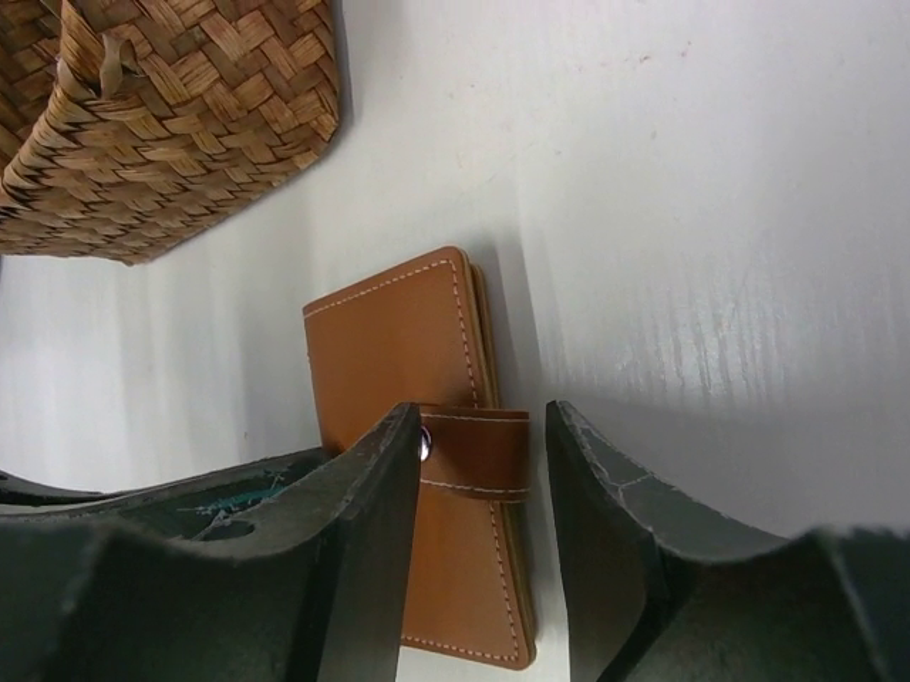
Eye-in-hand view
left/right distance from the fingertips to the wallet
0.9 in left.
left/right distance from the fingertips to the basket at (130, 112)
3.7 in left.
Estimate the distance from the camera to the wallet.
6.7 in.
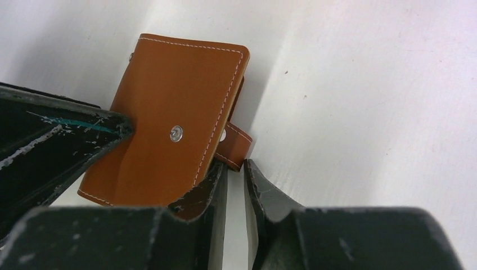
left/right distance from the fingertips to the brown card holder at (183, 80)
1.1 in left.
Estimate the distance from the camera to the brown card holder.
5.1 in.
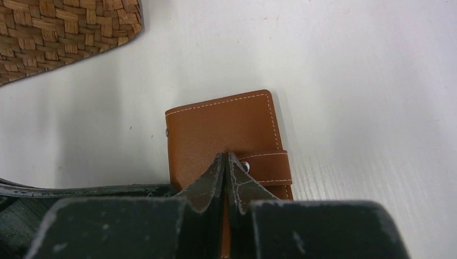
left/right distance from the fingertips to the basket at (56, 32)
4.8 in left.
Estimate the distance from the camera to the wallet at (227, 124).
6.2 in.
